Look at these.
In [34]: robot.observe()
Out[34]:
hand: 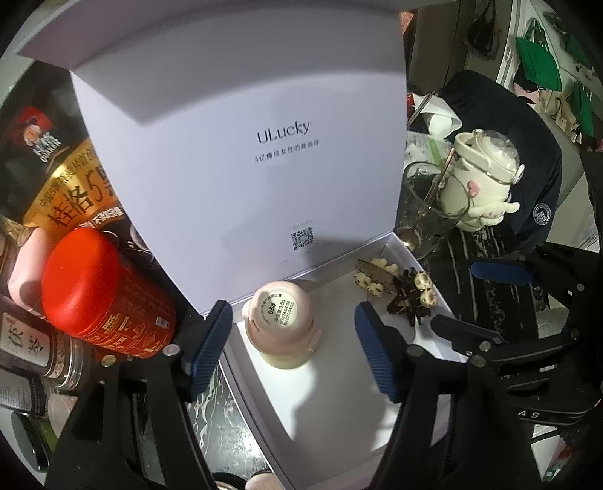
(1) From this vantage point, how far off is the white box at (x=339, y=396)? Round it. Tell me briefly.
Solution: Roughly 0.21 m from the viewpoint.
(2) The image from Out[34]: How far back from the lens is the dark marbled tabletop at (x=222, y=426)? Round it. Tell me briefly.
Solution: It's roughly 0.18 m from the lens.
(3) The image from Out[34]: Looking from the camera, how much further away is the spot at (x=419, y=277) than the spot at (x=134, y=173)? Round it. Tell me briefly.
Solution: My estimate is 0.12 m.
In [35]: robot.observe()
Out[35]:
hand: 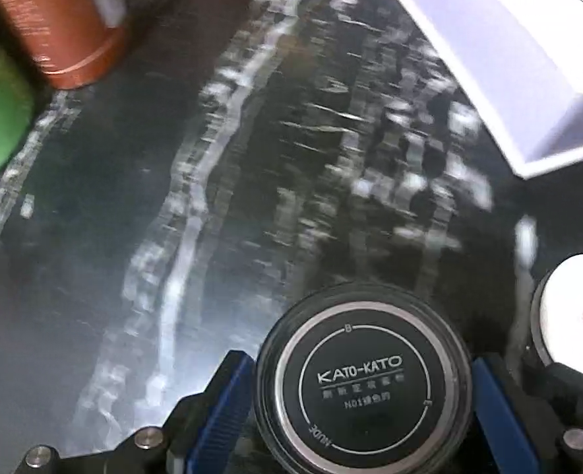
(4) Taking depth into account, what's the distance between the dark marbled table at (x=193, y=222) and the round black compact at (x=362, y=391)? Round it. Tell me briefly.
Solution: Close to 0.09 m.
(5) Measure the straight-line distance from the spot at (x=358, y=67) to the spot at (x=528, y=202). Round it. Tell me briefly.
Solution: 0.10 m
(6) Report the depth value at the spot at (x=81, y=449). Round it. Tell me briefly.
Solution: The spot at (x=81, y=449) sits about 0.13 m away.
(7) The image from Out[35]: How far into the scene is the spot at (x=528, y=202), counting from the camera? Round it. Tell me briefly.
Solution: I'd say 0.15 m.
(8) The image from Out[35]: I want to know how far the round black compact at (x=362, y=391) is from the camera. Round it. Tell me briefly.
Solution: The round black compact at (x=362, y=391) sits about 0.11 m away.
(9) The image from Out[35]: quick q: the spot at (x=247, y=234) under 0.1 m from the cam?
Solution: no
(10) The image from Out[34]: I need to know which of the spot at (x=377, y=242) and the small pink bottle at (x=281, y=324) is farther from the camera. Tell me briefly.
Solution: The spot at (x=377, y=242) lies farther out.
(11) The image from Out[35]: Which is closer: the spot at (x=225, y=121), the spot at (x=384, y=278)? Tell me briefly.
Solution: Closer: the spot at (x=384, y=278)
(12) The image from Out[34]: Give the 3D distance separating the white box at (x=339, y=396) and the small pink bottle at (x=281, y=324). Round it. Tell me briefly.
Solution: Roughly 0.13 m.
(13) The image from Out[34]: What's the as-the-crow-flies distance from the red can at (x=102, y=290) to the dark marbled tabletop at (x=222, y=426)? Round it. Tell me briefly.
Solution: Estimated: 0.18 m.
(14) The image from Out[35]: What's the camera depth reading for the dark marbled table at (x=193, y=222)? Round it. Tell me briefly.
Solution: 0.16 m, roughly.
